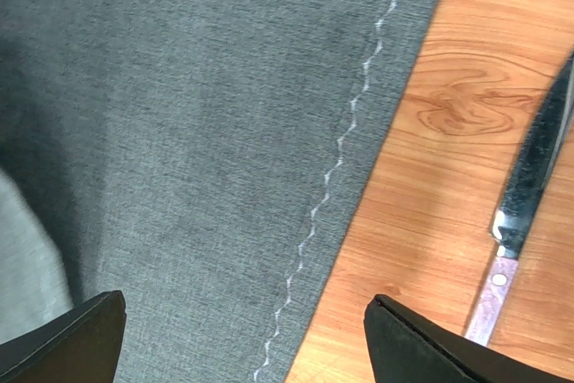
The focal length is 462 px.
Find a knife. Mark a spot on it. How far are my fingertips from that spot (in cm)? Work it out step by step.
Where the fingertips would meet: pixel (241, 302), depth ≈ 14.9 cm
Knife: pixel (544, 133), depth ≈ 22.6 cm
Forward = object depth − fingertip depth = 22.6 − 14.9 = 7.7 cm
Right of the fingertips ≈ 14.9 cm
Down from the fingertips ≈ -7.4 cm
Distance = √(forward² + right² + down²) = √(7.7² + 14.9² + (-7.4)²) = 18.3 cm
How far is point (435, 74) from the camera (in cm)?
23.9
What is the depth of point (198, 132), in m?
0.286
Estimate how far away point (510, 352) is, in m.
0.252
